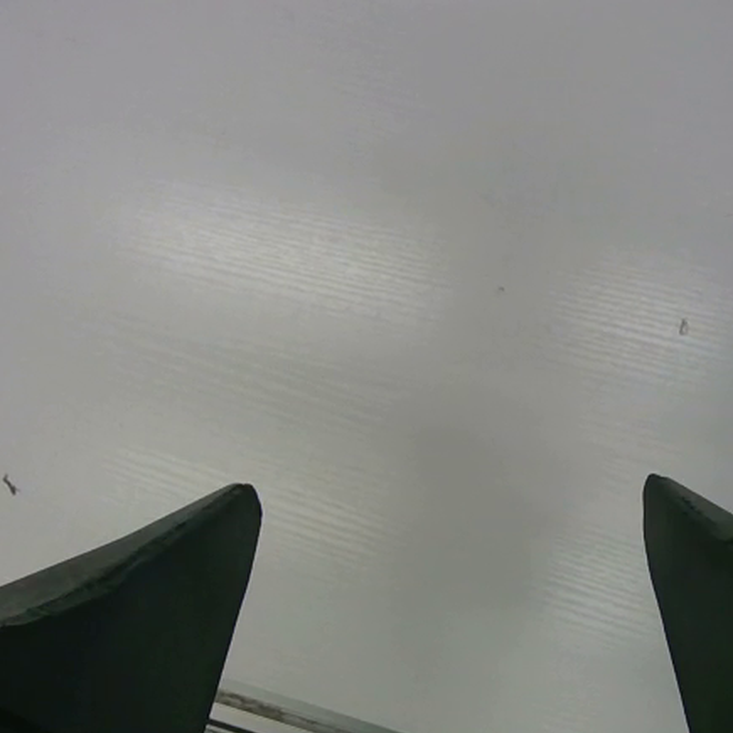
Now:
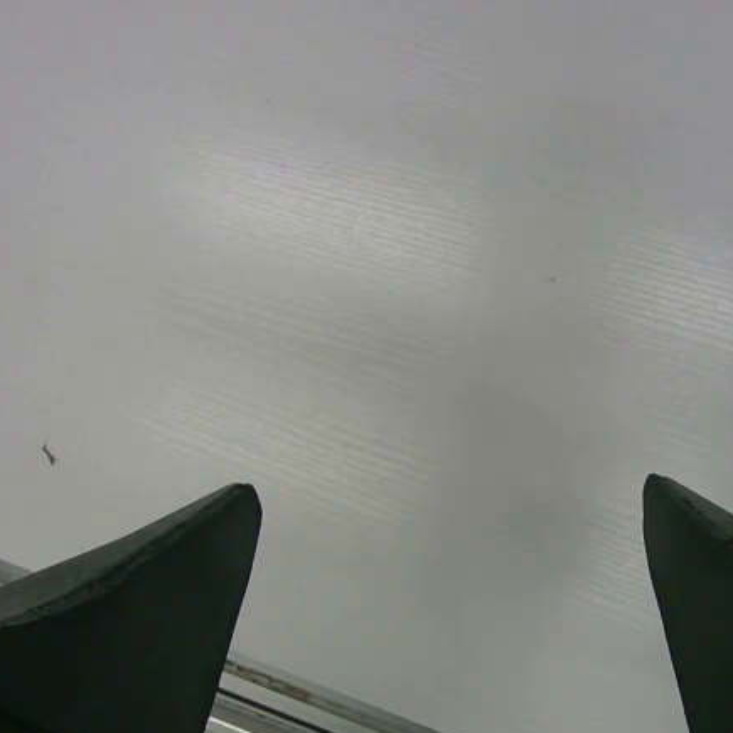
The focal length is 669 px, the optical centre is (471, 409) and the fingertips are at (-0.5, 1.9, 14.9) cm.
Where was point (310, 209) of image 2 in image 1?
[268, 232]
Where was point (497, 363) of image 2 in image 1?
[454, 370]
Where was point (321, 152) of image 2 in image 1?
[276, 178]
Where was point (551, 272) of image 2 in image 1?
[500, 282]
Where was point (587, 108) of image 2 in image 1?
[525, 131]
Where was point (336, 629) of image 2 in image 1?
[308, 643]
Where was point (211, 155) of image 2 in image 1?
[169, 185]
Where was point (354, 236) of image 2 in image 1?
[311, 256]
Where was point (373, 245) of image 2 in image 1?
[329, 263]
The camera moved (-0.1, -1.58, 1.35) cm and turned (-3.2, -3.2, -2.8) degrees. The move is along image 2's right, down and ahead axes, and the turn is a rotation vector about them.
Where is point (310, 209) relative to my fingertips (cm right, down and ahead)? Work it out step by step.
In image 1: (268, 232)
Lens distortion: small
With the camera's turn undone = (268, 232) rotated by (3.2, 3.2, 2.8) degrees = (315, 185)
Disparity in y = 185 - 209 = -24 px
Pixels from centre = 185 - 409 = -224 px
Depth = (focal length × move down - pixels from centre × move ahead) / disparity = (669 × (-1.58) - (-224) × 1.35) / (-24) = (-1057.02 - (-302.4)) / (-24) = -754.62 / (-24) = 31.4 cm
Right of the camera = (x - centre x) × depth / focal length = (310 - 471) × 31.4 / 669 = -7.6 cm
Down from the camera = (y - centre y) × depth / focal length = (209 - 409) × 31.4 / 669 = -9.4 cm
Offset = (right, down, depth) - fingertips = (-7.6, -9.4, 31.4) - (-0.5, 1.9, 14.9) = (-7.1, -11.3, 16.5) cm
Would closing now pinch that exact spot? no
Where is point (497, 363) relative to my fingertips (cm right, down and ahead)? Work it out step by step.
In image 1: (454, 370)
Lens distortion: small
With the camera's turn undone = (454, 370) rotated by (3.2, 3.2, 2.8) degrees = (494, 332)
Disparity in y = 332 - 363 = -31 px
Pixels from centre = 332 - 409 = -77 px
Depth = (focal length × move down - pixels from centre × move ahead) / disparity = (669 × (-1.58) - (-77) × 1.35) / (-31) = (-1057.02 - (-103.95)) / (-31) = -953.07 / (-31) = 30.7 cm
Right of the camera = (x - centre x) × depth / focal length = (497 - 471) × 30.7 / 669 = 1.2 cm
Down from the camera = (y - centre y) × depth / focal length = (363 - 409) × 30.7 / 669 = -2.1 cm
Offset = (right, down, depth) - fingertips = (1.2, -2.1, 30.7) - (-0.5, 1.9, 14.9) = (1.7, -4.0, 15.8) cm
Would closing now pinch that exact spot? no
